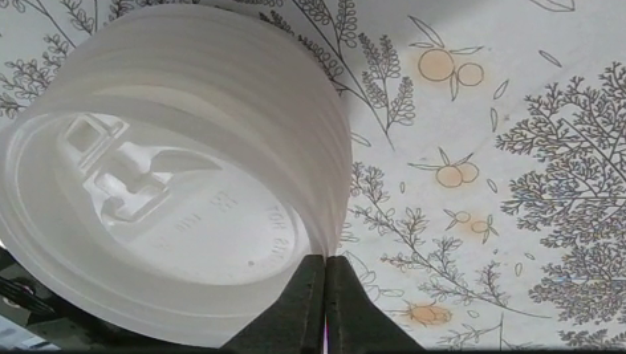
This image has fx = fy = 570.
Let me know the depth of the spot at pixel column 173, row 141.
14.6 centimeters
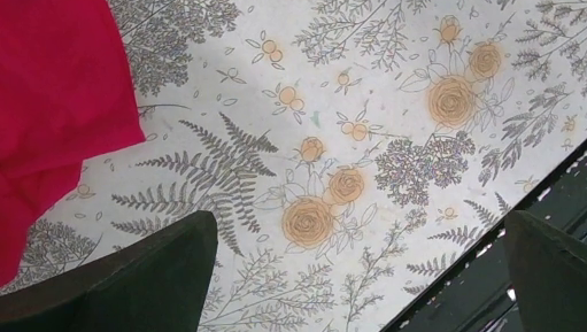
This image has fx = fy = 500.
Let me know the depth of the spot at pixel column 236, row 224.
38.4 centimeters
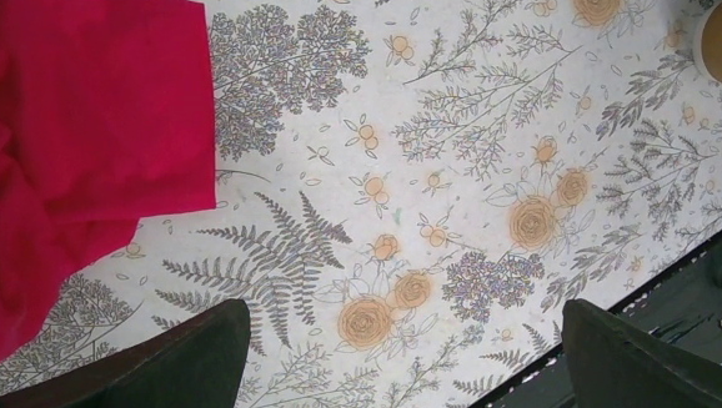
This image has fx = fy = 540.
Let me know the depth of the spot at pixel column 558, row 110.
39.0 centimeters
